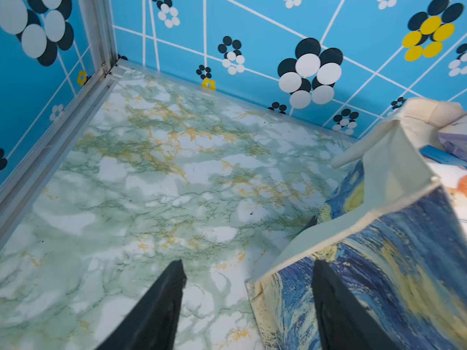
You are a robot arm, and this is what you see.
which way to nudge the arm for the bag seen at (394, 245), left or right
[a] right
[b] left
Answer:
a
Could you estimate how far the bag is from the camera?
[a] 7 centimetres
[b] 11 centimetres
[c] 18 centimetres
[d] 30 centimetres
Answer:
c
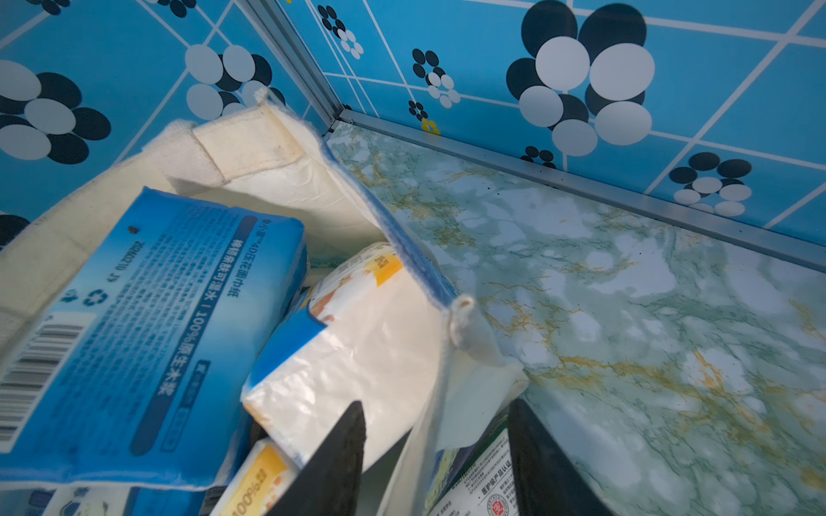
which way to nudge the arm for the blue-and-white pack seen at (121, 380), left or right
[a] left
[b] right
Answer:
a
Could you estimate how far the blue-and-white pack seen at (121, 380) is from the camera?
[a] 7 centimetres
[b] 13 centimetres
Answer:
b
